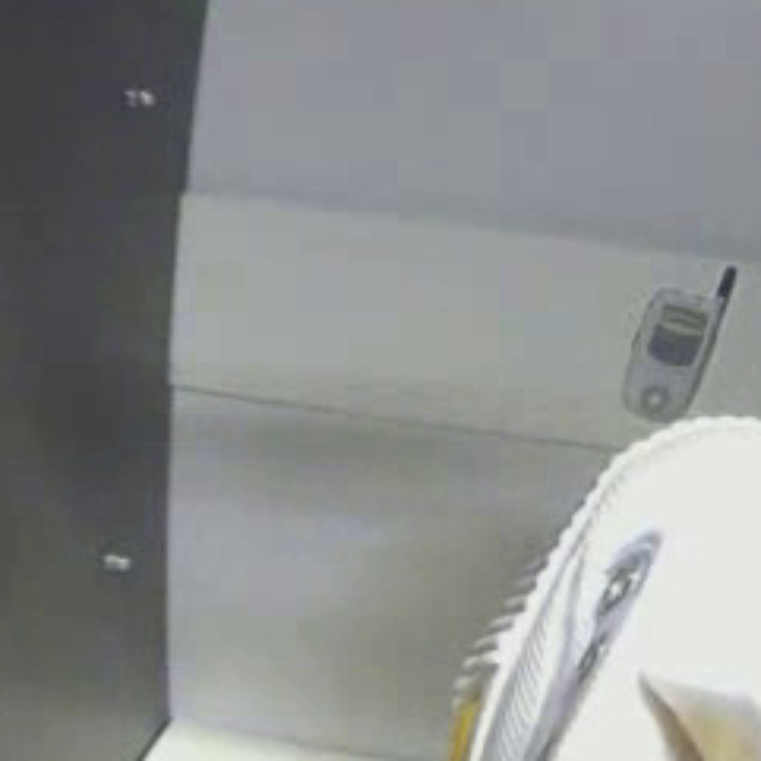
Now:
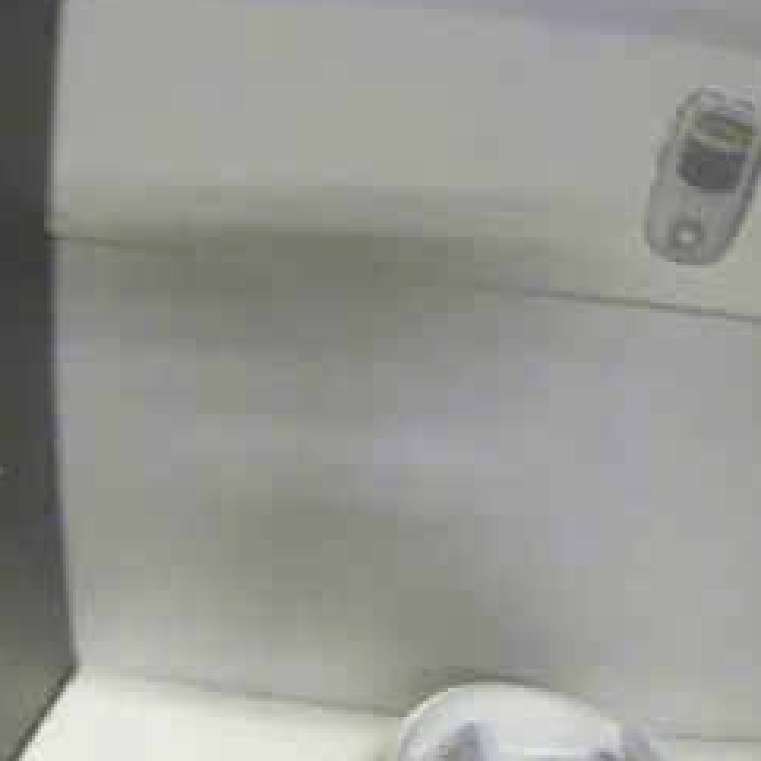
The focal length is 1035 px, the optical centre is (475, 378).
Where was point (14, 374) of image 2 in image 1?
[141, 490]
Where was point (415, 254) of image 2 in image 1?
[449, 408]
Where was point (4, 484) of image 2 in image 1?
[133, 573]
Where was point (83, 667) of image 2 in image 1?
[177, 720]
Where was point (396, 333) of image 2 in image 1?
[434, 467]
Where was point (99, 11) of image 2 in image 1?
[209, 215]
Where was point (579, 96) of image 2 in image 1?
[575, 290]
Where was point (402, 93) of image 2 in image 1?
[441, 286]
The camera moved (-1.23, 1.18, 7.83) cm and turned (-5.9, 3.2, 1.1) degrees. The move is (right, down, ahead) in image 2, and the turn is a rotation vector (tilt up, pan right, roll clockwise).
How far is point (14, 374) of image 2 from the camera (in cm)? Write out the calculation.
In image 1: (141, 490)
Lens distortion: too large to triangulate
Estimated depth ~ 23.7 cm
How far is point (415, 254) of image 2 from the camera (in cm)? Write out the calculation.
In image 1: (449, 408)
Lens distortion: too large to triangulate
Estimated depth ~ 24.6 cm
